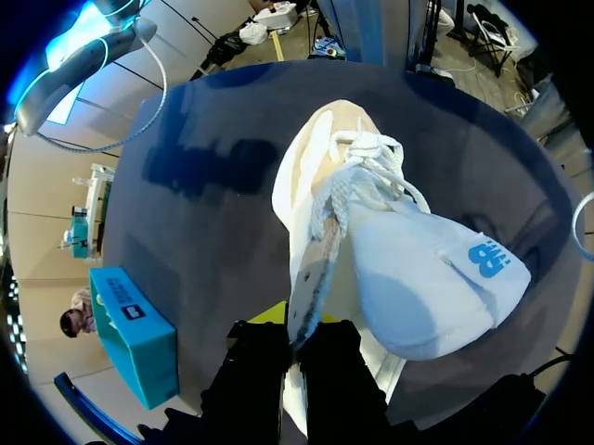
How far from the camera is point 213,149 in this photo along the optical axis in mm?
338

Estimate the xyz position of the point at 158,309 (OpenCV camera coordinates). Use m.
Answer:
(-0.350, 0.210, 0.381)

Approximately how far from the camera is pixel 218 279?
31.5 centimetres

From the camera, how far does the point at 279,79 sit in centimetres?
30.2

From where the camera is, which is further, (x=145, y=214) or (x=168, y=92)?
(x=168, y=92)

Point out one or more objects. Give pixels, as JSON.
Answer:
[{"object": "white tongue", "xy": [427, 288]}]

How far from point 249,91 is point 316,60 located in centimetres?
15.0

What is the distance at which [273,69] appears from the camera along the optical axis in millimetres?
309

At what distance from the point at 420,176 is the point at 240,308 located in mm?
338

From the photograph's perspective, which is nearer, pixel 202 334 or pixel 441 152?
pixel 441 152

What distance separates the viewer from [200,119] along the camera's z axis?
365mm

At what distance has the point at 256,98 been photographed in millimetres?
315

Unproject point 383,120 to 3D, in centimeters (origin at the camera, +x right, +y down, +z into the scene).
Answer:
(13.2, -15.9, 23.9)

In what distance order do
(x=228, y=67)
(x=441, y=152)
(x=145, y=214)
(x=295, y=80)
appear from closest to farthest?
(x=441, y=152) → (x=295, y=80) → (x=145, y=214) → (x=228, y=67)

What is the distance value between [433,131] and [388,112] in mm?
76

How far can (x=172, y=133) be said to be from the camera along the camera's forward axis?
15.82 inches

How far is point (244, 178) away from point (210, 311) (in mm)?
251

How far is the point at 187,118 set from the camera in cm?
38.4
